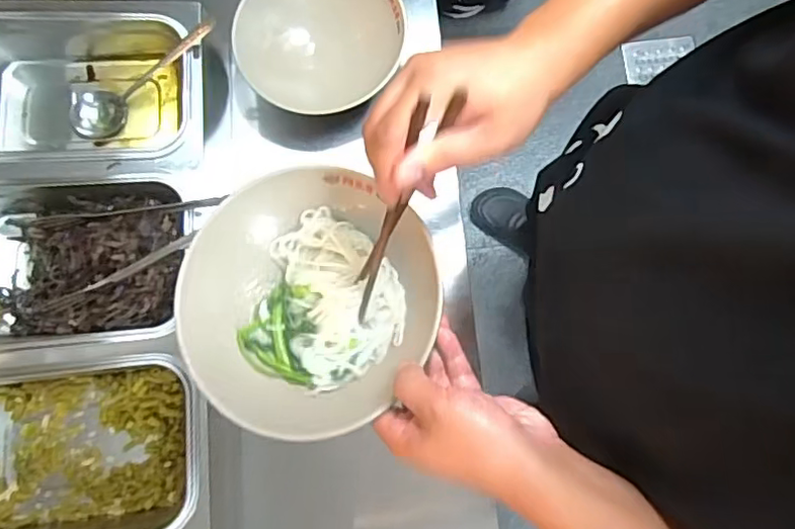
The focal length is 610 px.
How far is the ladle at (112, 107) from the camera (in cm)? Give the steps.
Edges: (70, 109), (211, 31)
Actual size ~ 18.4 cm
Size in the image = sqrt((211 - 70)**2 + (109 - 31)**2) = 161 px
Distance from the camera = focal length * actual size / size in the image = 610 * 18.4 / 161 = 69.7 cm
